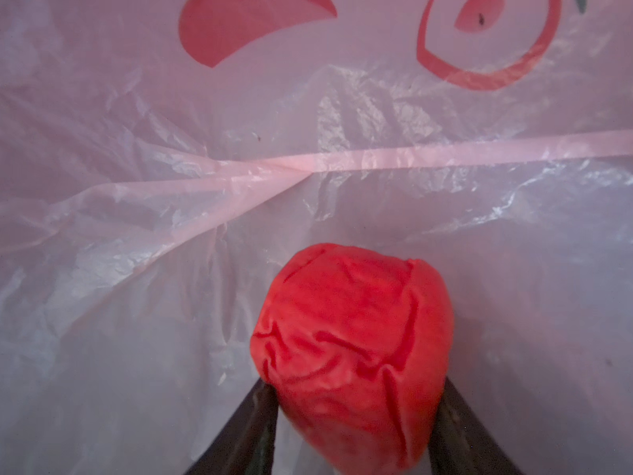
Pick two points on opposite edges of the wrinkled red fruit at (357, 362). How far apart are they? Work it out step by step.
True size: about 5.9 cm
Edges: (251, 341), (444, 379)
Size in pixels = sqrt((444 - 251)^2 + (379 - 341)^2) = 197 px
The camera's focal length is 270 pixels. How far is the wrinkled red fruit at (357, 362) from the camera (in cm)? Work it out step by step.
Distance from the camera = focal length * true size / size in pixels = 270 * 5.9 / 197 = 8.1 cm
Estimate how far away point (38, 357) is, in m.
0.180
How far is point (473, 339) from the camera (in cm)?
12.0
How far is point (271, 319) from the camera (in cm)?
8.5
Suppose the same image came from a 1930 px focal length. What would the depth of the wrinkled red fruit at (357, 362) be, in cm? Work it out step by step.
Distance from the camera = focal length * true size / size in pixels = 1930 * 5.9 / 197 = 57.8 cm
